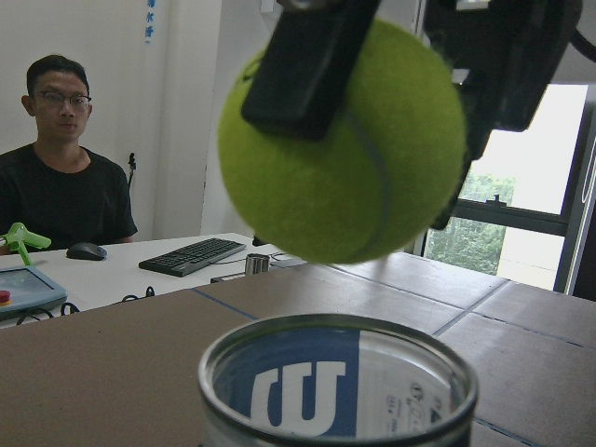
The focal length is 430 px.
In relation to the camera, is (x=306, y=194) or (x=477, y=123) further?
(x=477, y=123)

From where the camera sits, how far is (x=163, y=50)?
8.239ft

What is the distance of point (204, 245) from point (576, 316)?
110.5 centimetres

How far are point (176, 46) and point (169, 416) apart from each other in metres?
2.46

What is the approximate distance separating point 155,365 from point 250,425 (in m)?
0.45

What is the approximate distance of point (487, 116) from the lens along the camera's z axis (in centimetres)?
19.7

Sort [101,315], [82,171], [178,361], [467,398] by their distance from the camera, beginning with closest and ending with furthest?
1. [467,398]
2. [178,361]
3. [101,315]
4. [82,171]

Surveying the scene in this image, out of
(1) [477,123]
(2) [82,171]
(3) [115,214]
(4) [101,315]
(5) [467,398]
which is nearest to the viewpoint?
(5) [467,398]

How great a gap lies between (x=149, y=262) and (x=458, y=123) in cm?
121.2

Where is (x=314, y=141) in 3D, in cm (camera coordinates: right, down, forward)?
(0.5, -2.5, 12.6)

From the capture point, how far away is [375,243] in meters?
0.14

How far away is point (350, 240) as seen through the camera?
131 mm

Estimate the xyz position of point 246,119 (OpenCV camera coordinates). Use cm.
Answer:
(-1.6, -3.2, 13.0)

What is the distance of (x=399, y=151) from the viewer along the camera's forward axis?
0.379ft

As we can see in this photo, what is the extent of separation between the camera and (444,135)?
0.12 m

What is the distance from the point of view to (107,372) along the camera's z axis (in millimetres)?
501

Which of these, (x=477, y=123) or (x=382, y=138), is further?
(x=477, y=123)

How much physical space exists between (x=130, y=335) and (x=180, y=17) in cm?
232.7

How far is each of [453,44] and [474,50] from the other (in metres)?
0.02

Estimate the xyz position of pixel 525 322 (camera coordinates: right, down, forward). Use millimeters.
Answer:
(452, 193, 861)

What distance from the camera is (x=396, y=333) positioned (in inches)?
8.24

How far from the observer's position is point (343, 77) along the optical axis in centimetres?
12.4

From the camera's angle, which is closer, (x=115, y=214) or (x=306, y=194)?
(x=306, y=194)
